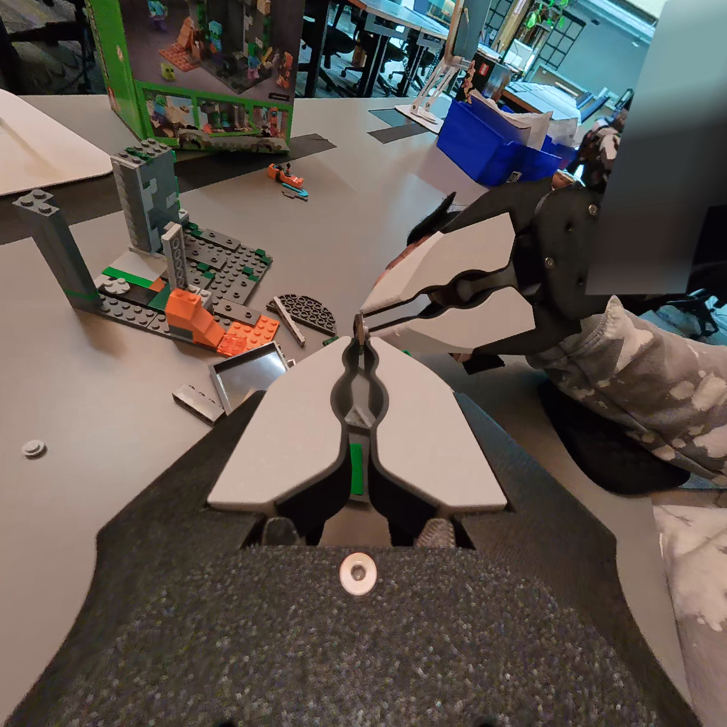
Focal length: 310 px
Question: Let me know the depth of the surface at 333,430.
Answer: about 8.0 cm

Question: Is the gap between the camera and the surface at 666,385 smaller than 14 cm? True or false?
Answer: false

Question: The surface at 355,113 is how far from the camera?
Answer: about 73.2 cm

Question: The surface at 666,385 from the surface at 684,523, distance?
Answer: about 13.2 cm

